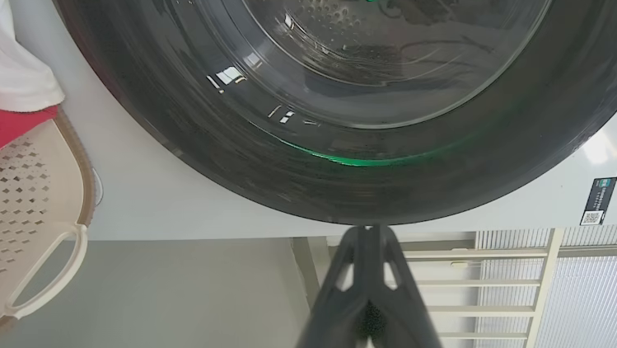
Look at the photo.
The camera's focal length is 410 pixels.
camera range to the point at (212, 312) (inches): 40.2
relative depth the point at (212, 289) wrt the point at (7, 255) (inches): 23.4
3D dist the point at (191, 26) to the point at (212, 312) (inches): 32.3
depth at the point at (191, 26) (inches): 14.1
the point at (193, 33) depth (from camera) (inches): 14.2
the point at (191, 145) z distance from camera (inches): 15.6
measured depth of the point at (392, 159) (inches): 14.9
